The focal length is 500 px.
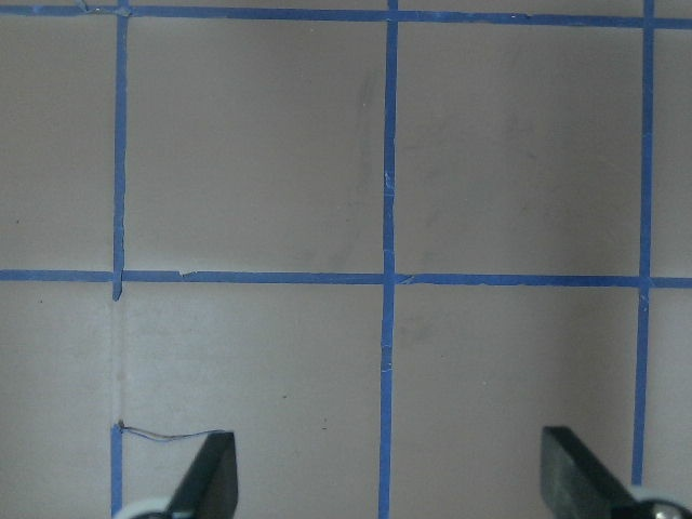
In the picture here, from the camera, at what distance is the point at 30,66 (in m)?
0.447

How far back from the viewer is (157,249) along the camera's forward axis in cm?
45.5

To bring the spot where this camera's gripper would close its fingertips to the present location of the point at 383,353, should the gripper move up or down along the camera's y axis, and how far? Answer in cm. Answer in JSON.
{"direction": "down", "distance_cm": 3.0}

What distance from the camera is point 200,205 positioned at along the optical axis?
455 mm

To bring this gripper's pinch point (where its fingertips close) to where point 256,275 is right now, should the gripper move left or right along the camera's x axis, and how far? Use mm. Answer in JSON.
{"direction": "left", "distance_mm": 98}

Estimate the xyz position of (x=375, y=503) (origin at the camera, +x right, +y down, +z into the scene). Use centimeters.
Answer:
(2.2, 23.1, 46.6)

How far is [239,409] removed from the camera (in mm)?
461

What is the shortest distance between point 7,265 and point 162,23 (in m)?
0.261

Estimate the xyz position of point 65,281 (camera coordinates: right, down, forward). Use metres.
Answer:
(-0.261, 0.023, 0.454)

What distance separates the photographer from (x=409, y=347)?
1.518 ft

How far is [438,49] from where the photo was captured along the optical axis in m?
0.455

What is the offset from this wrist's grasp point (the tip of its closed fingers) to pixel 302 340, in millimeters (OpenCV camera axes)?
(-57, 17, 301)

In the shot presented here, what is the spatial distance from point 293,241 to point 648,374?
13.96 inches

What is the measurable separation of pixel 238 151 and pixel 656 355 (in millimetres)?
433

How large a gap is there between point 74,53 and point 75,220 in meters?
0.150

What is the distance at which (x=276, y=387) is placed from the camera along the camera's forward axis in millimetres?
461

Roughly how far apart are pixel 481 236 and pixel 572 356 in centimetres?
14.1

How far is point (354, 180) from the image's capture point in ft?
1.500

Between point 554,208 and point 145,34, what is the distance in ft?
1.326

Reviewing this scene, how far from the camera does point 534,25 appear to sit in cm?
45.6

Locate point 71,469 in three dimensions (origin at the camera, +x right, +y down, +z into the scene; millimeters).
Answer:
(-259, 197, 458)

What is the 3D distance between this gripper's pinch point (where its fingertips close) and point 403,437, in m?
0.326
